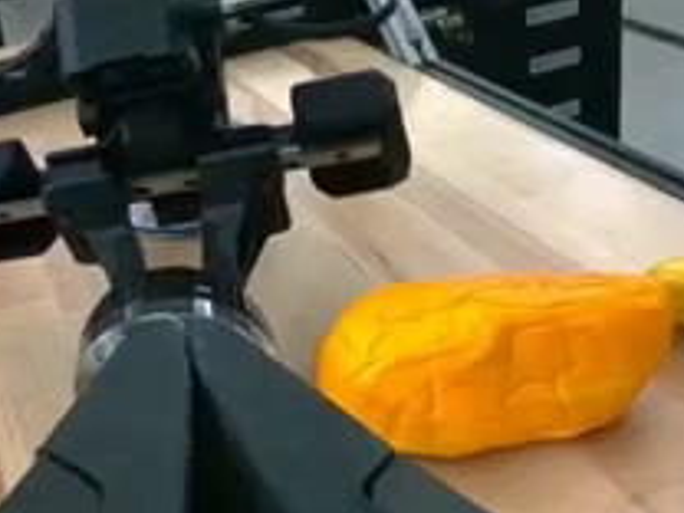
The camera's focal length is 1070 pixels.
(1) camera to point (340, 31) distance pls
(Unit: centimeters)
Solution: 76.9 cm
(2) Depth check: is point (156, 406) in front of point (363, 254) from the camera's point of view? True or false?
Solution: true
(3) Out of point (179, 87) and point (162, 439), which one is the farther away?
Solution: point (179, 87)
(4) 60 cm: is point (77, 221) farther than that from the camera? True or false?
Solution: false
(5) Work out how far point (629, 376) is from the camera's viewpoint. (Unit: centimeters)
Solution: 36.8 cm
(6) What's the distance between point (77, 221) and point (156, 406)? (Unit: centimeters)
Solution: 33.2 cm
